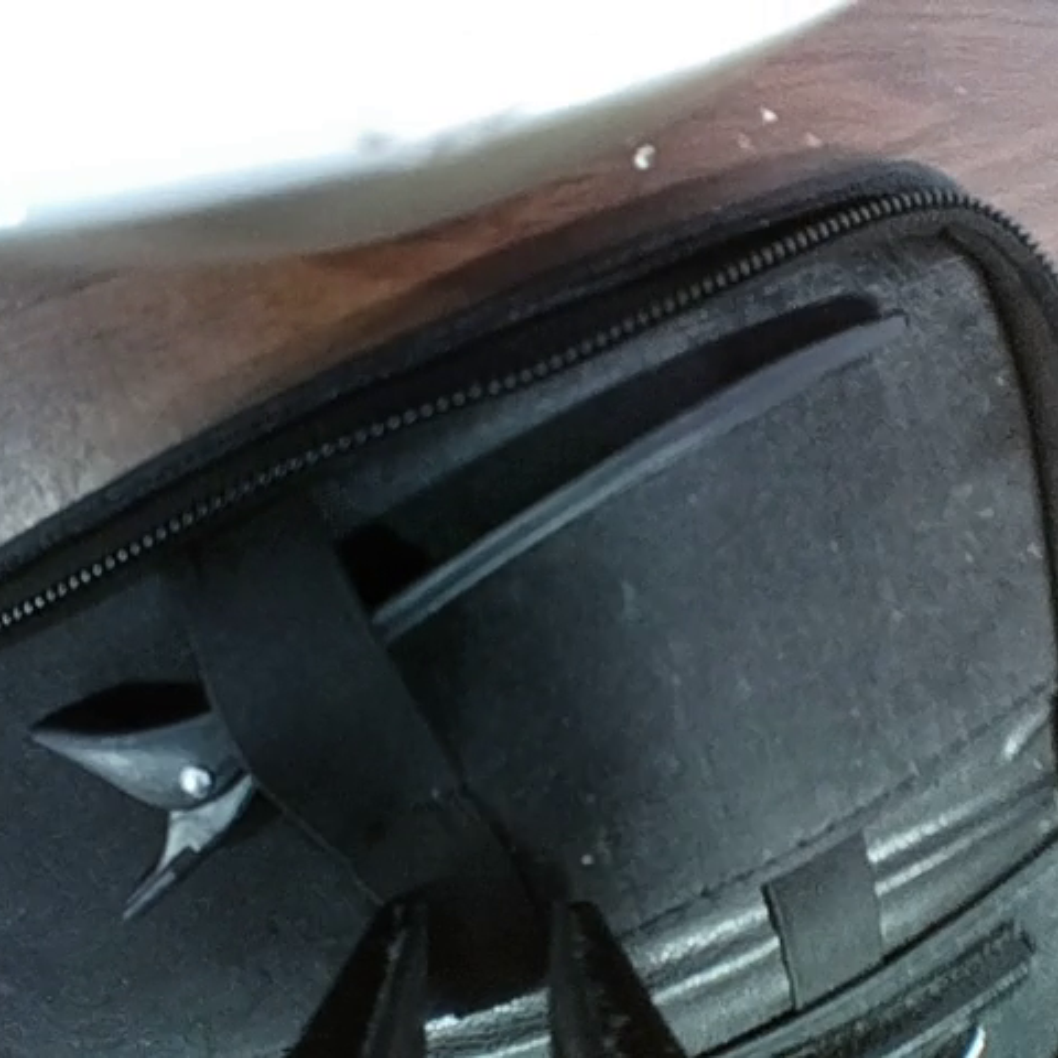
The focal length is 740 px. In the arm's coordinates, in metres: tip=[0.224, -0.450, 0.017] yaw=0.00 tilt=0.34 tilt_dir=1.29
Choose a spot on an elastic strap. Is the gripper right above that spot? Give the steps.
Elastic strap: pixel (309, 684)
Where the gripper would land: (489, 932)
Error right in the image: about -0.022 m
Error up in the image: about 0.038 m
Image right, in the arm's axes = (cos(yaw), sin(yaw)) = (cos(0.00), sin(0.00)) = (1.000, 0.000)
Image up, in the arm's axes = (-sin(yaw), cos(yaw)) = (0.000, 1.000)
Move = error right * image right + error up * image up = -0.022 * (1.000, 0.000) + 0.038 * (0.000, 1.000) = (-0.022, 0.038) m
New position = tip + move = (0.224, -0.450) + (-0.022, 0.038) = (0.202, -0.412) m
Length of the move = sqrt((-0.022)^2 + 0.038^2) = 0.044 m
Lined up (within 0.02 m)? 0.044 >= 0.02, so no
